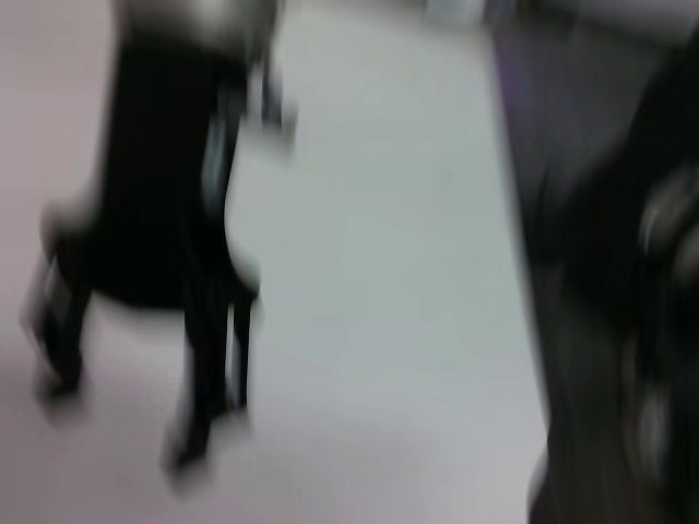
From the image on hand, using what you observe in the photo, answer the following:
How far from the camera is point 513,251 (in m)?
0.458

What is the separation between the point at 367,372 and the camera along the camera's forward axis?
0.378m

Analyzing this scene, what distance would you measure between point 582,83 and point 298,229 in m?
1.746

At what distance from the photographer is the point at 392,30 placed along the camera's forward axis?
1.838ft

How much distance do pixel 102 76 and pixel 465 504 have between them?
353 mm

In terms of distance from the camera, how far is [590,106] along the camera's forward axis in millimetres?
1878

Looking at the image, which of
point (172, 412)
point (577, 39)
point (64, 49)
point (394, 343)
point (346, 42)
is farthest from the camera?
point (577, 39)

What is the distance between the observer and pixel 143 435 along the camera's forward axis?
1.080 ft

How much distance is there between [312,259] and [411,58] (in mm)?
225

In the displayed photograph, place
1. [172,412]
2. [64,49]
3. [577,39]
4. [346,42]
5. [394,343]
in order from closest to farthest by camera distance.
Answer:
[172,412], [394,343], [64,49], [346,42], [577,39]

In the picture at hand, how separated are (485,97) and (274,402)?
321 millimetres

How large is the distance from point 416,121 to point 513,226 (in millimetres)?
110

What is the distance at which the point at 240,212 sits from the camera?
41.9cm

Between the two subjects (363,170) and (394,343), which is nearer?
(394,343)

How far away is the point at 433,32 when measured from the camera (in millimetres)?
573

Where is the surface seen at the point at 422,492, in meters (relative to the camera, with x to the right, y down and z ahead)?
(0.041, 0.118, 0.347)

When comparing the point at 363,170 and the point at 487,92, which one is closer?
the point at 363,170

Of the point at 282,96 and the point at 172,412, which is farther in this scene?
the point at 282,96

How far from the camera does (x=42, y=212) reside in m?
0.384

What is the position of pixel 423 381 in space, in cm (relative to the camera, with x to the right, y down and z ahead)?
(4.7, 6.7, 38.4)

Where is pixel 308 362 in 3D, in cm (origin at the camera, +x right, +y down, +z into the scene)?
(-1.9, 5.4, 37.2)

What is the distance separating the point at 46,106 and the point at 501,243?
0.311 metres

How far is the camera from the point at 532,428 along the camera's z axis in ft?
1.261
